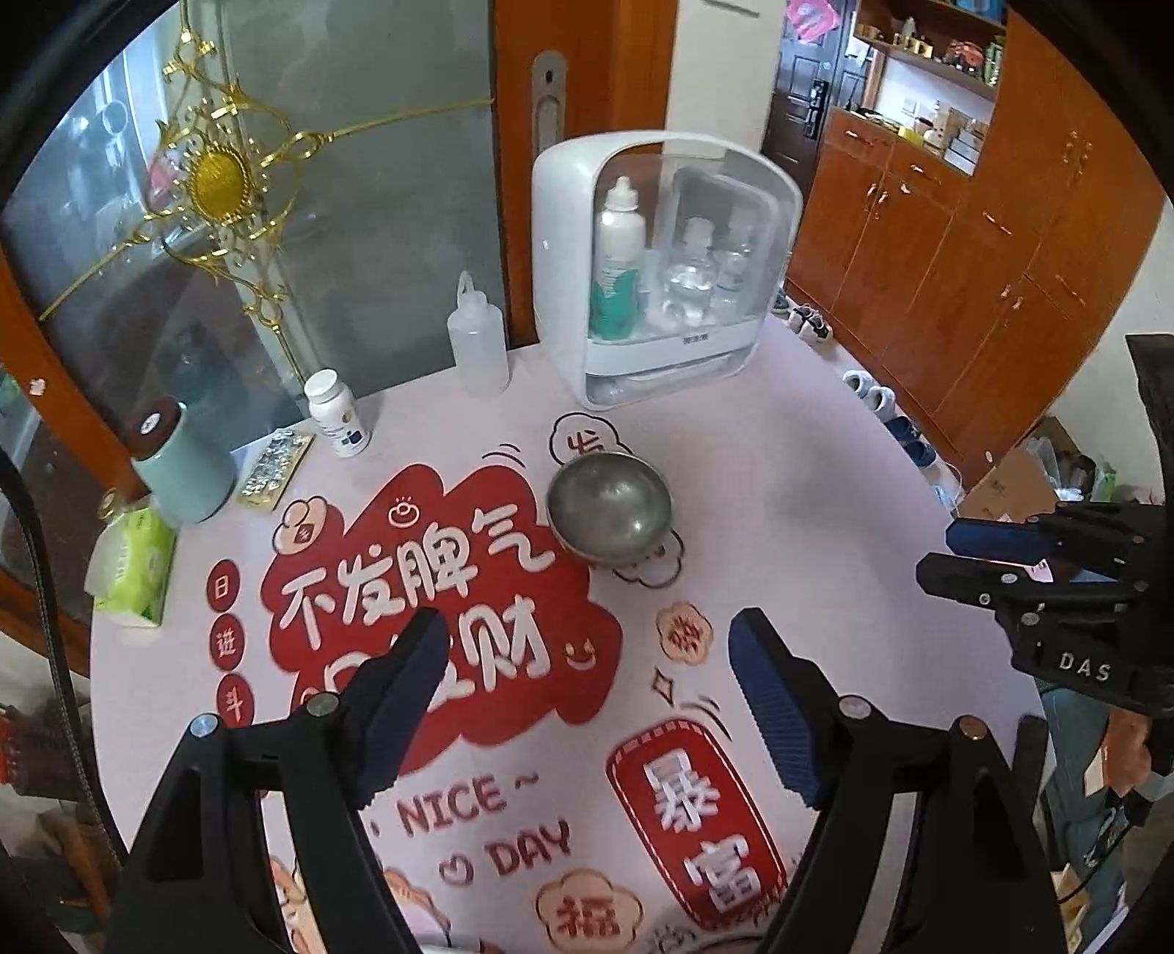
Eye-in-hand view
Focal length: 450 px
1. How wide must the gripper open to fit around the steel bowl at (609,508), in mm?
107 mm
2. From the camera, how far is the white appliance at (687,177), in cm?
35 cm
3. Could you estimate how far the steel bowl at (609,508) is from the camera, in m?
0.40 m
